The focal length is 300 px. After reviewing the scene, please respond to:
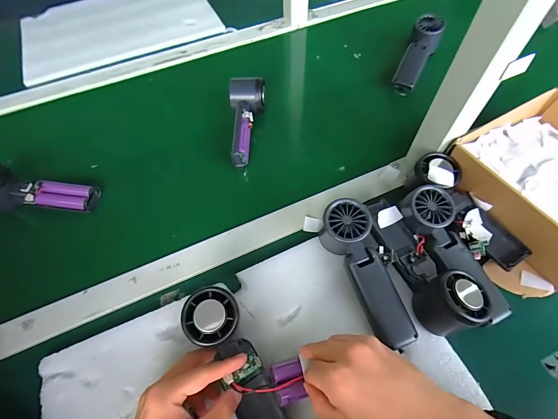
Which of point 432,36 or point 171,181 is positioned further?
point 171,181

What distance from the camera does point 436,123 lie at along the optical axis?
14.98 inches

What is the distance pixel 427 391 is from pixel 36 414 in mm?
360

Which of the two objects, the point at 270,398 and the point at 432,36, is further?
the point at 432,36

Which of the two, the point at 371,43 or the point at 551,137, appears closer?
the point at 551,137

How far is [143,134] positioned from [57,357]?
470 mm

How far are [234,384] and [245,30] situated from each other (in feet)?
2.152

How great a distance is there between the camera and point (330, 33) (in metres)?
0.694

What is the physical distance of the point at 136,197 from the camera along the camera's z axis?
710mm

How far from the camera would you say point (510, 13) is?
0.858 ft

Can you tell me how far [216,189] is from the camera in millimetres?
811

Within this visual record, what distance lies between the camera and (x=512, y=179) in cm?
37.9

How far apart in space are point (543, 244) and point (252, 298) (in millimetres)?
336

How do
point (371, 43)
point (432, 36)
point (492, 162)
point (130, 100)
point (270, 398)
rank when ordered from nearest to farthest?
point (270, 398) < point (492, 162) < point (432, 36) < point (130, 100) < point (371, 43)

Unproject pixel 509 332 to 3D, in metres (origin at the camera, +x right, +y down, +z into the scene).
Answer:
(0.253, 0.134, 0.334)

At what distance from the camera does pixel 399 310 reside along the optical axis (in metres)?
0.324

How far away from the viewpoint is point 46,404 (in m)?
0.307

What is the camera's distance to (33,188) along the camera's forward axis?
0.425 meters

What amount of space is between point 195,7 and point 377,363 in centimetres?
77.7

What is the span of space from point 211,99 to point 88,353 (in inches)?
22.02

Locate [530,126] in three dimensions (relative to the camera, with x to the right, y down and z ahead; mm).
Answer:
(365, -120, 441)

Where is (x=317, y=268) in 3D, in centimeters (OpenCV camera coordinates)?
(4.7, 7.1, 36.9)

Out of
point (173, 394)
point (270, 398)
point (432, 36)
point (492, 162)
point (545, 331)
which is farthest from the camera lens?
point (432, 36)
